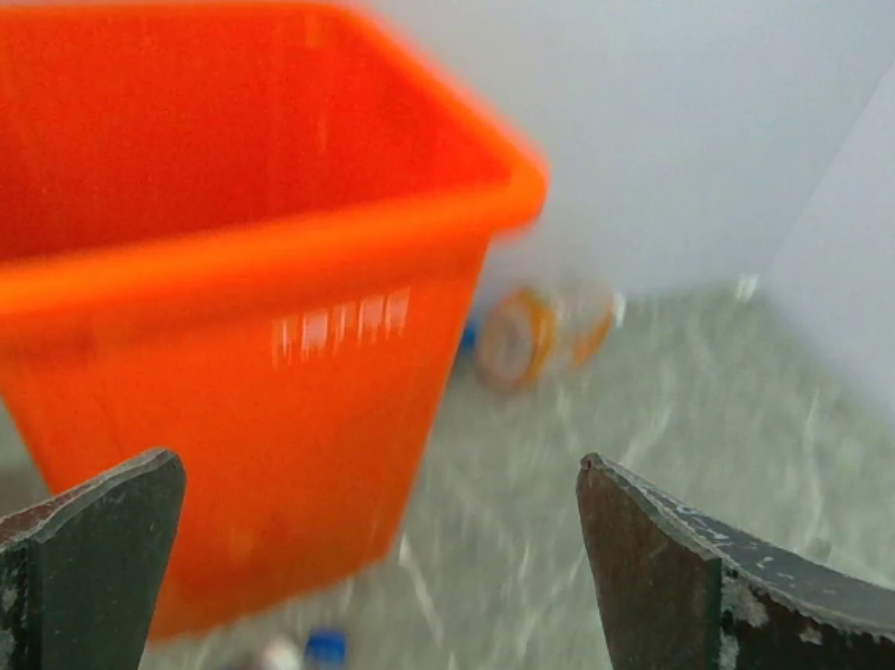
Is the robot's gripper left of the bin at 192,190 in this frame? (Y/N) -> N.
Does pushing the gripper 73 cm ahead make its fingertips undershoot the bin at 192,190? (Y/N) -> N.
